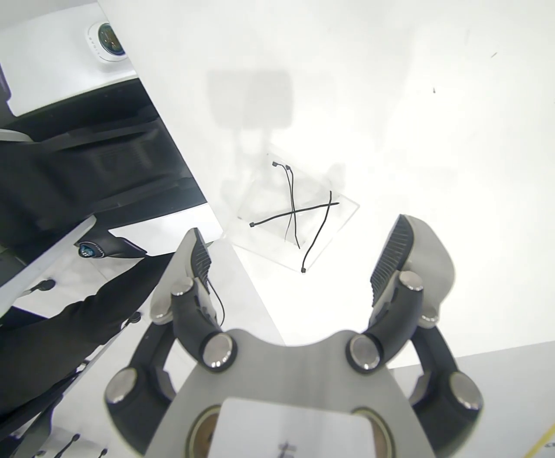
The surface at (411, 63) is how far from the camera? Use meters. Format: JSON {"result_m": 0.156}
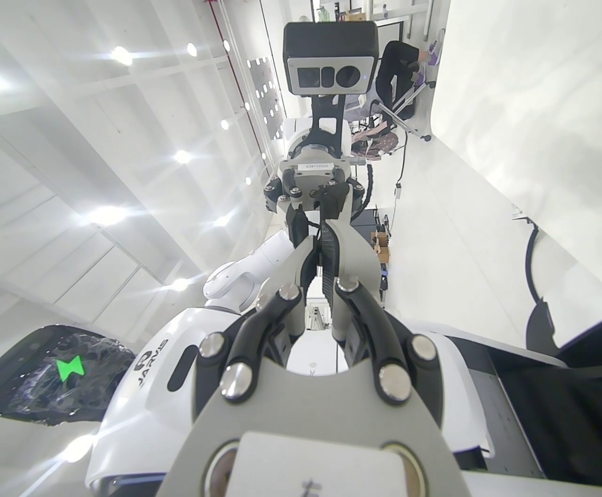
The surface at (143, 203) is how far from the camera? Use meters. Format: JSON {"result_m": 3.638}
